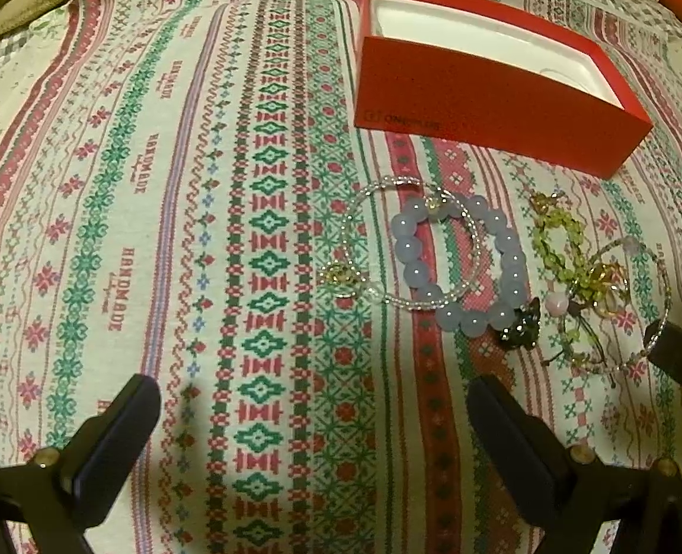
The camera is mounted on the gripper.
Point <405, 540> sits 11 centimetres from the camera.
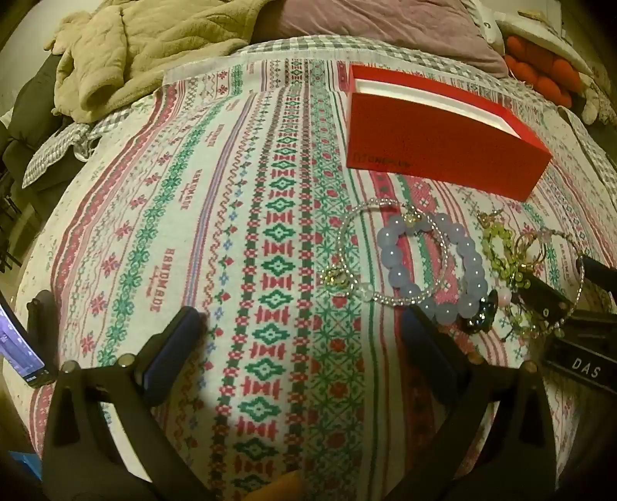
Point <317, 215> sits 13 centimetres from the camera.
